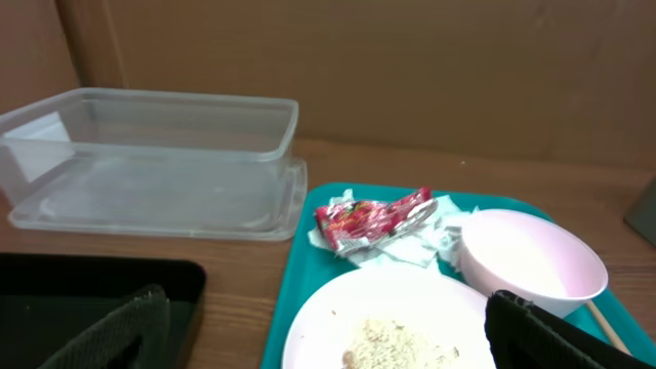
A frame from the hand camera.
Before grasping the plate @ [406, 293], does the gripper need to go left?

no

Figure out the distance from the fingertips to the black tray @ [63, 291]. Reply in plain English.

It measures 30.3 centimetres.

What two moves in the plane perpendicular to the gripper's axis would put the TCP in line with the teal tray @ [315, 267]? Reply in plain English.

It's 1.4 centimetres left and 14.7 centimetres down in the gripper's frame.

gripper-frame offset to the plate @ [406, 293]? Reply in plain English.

The hand-frame displacement from the fingertips to the plate @ [406, 293] is 7.0 centimetres right, 14.8 centimetres down and 15.7 centimetres forward.

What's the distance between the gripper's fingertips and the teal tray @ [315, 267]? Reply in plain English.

The gap is 24.2 centimetres.

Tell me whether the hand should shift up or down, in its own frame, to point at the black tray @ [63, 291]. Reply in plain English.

Go down.

